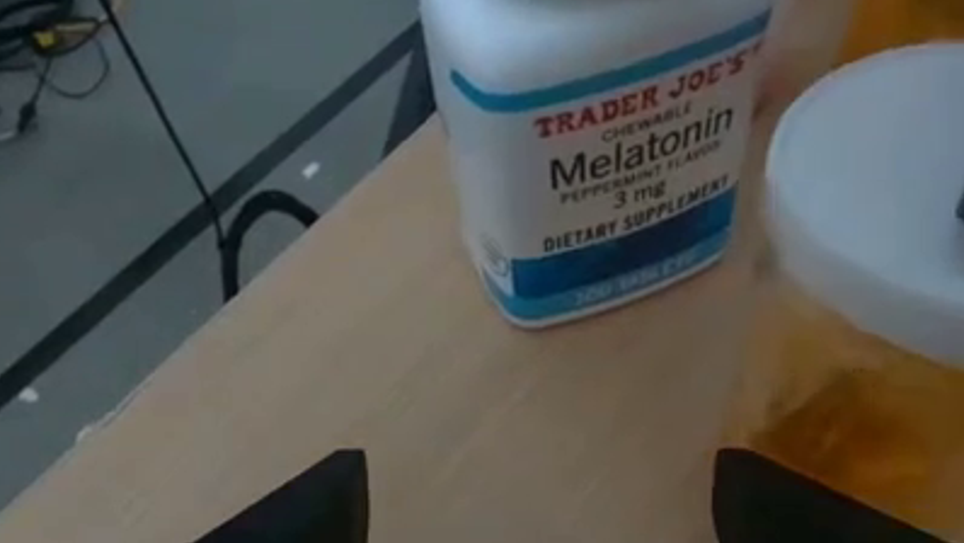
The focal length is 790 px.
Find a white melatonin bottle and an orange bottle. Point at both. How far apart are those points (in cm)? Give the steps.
White melatonin bottle: at (599, 112), depth ≈ 11.4 cm
Orange bottle: at (950, 396), depth ≈ 7.6 cm
Gap across the image ≈ 4.8 cm
Depth gap = 11.4 - 7.6 = 3.8 cm
Straight-line distance = √(gap across the image² + depth gap²) = √(4.8² + 3.8²) = 6.1 cm
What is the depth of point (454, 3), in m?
0.110
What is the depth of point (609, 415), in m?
0.125
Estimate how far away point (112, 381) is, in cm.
139.2
